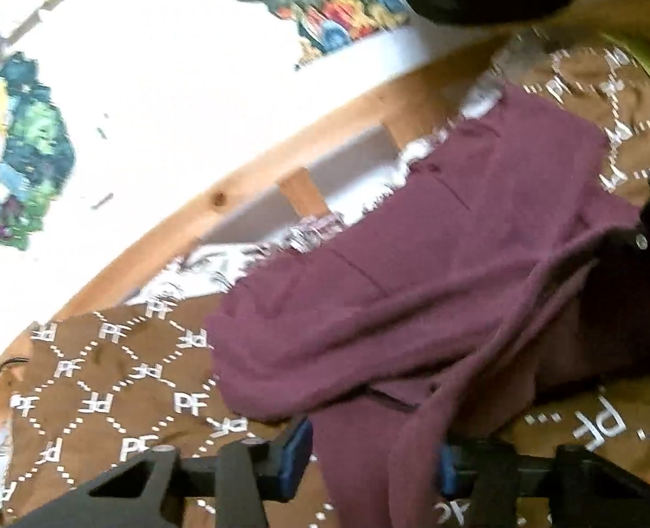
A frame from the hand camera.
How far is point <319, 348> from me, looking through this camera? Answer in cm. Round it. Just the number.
34
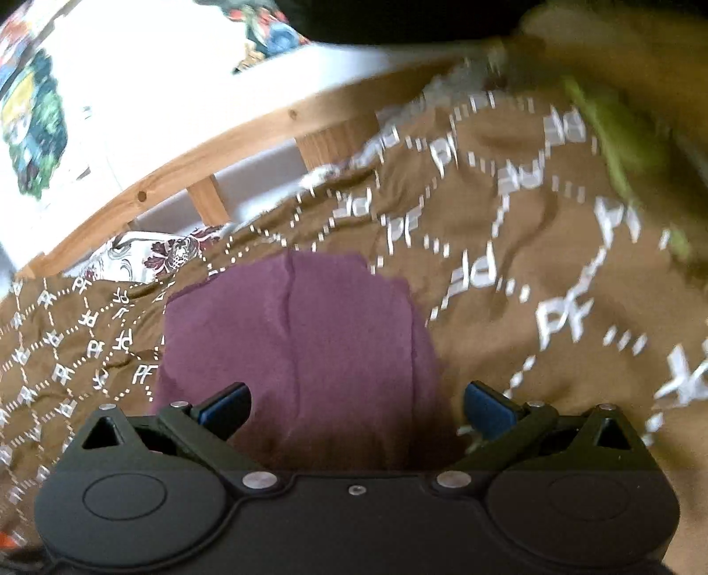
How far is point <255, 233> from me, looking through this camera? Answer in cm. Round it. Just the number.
34
